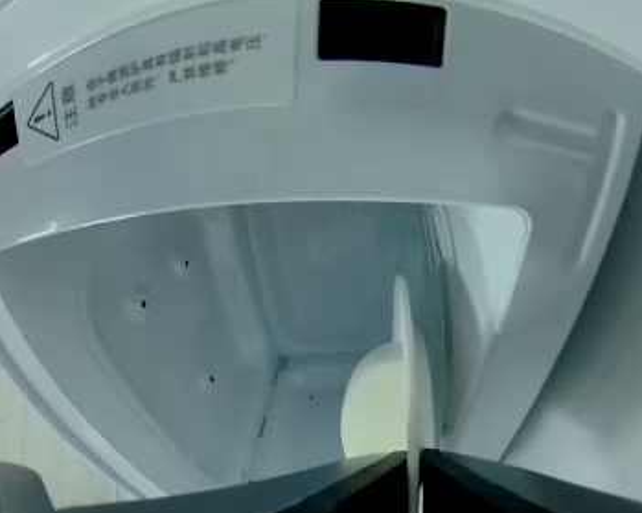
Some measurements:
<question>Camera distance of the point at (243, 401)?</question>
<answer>about 31.5 centimetres</answer>
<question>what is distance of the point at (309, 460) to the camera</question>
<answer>about 25.2 centimetres</answer>
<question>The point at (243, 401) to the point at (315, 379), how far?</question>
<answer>about 9.8 centimetres</answer>
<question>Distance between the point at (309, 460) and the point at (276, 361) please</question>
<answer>about 15.5 centimetres</answer>
